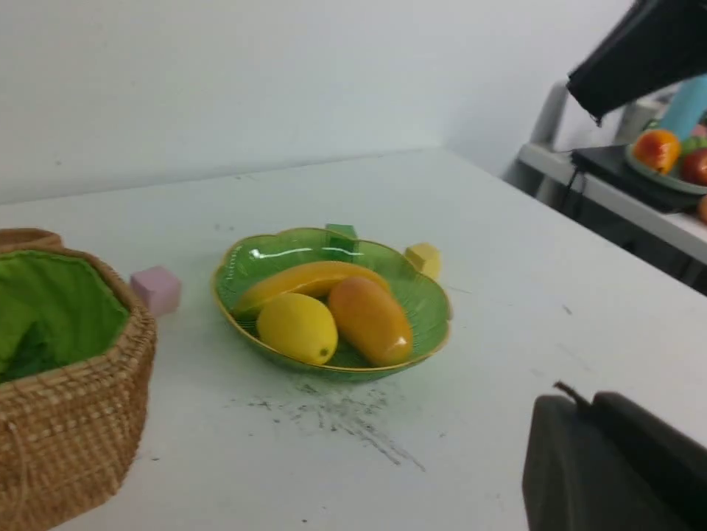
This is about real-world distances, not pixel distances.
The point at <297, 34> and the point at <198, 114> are 173 mm apart.
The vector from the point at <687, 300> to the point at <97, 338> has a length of 790 mm.
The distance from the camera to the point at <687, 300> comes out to 938 mm.
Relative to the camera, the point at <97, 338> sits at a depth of 479 mm.
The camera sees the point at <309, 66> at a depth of 940 mm.
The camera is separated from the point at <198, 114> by 869 mm.
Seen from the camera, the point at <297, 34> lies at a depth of 896 mm.
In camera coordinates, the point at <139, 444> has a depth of 499 mm.
